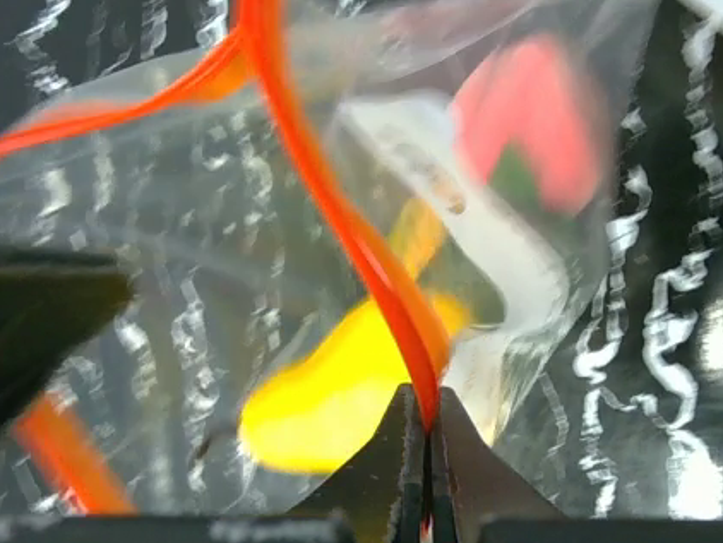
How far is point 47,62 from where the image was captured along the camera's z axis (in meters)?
0.572

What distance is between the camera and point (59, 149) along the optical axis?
1.861 feet

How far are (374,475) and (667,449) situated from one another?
0.323 meters

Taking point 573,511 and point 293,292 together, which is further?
point 293,292

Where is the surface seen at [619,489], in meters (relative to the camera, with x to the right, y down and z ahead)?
(0.149, 0.126, 0.368)

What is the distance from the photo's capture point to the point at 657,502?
0.358 m

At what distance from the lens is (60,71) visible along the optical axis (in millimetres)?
565

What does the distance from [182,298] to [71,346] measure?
0.311m

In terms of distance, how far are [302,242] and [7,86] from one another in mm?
309

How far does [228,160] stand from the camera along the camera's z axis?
49.5cm

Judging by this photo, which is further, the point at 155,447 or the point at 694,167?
the point at 155,447

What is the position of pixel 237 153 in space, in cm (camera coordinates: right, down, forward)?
(-8.6, -8.3, 49.1)

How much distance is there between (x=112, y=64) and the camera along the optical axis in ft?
1.773

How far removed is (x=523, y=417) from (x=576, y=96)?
19.0 cm

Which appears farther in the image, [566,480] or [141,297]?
[141,297]

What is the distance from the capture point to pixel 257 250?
48.3cm

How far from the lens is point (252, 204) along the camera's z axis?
1.592 ft

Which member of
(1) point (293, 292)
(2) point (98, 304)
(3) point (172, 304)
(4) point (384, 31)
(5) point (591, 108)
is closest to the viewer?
(2) point (98, 304)

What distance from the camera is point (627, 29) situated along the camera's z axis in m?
0.368

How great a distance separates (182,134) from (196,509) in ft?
0.913

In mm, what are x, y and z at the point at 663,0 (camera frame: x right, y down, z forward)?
(165, -149, 359)

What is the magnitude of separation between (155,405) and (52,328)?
34.6cm

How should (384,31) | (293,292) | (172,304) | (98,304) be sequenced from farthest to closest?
(172,304) > (293,292) > (384,31) > (98,304)
